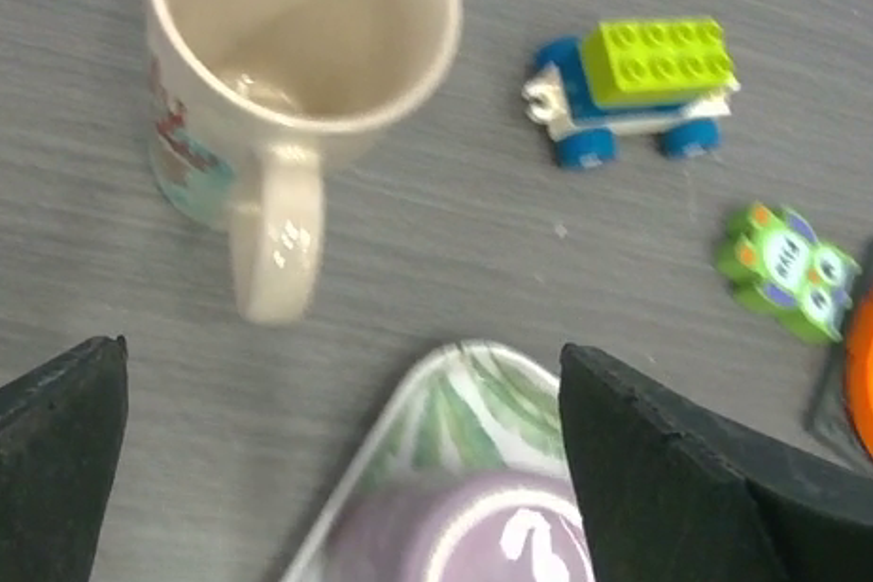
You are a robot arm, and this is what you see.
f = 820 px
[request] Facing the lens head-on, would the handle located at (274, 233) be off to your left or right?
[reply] right
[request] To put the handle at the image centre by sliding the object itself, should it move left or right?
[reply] right
